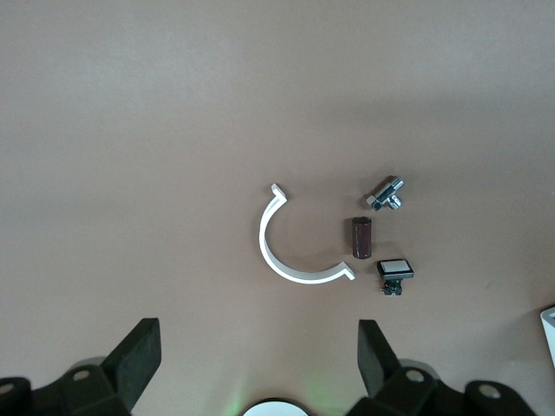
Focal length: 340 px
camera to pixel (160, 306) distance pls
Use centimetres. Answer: 58.3 centimetres
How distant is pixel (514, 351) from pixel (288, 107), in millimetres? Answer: 616 millimetres
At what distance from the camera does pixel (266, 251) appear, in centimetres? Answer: 52.4 centimetres
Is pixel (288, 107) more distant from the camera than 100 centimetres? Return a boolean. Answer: false
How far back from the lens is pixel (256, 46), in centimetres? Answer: 43.9 centimetres
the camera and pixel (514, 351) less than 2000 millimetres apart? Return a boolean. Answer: true
